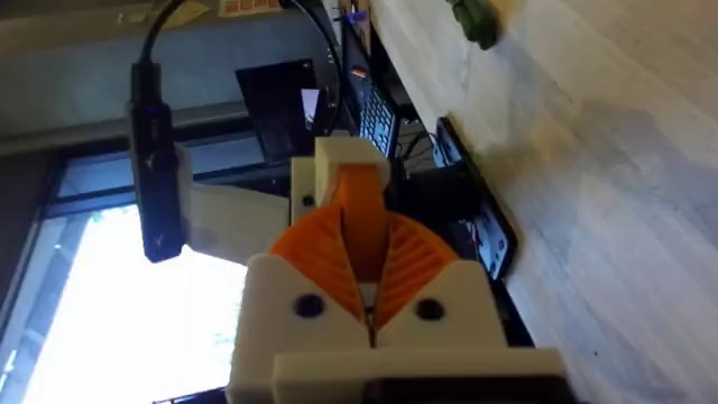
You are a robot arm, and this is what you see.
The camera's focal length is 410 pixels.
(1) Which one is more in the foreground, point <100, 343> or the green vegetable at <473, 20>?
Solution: The green vegetable at <473, 20>.
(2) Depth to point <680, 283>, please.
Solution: 0.21 meters.
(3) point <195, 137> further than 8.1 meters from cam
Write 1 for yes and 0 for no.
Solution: 0
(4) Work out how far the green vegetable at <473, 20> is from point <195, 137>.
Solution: 3.44 meters.
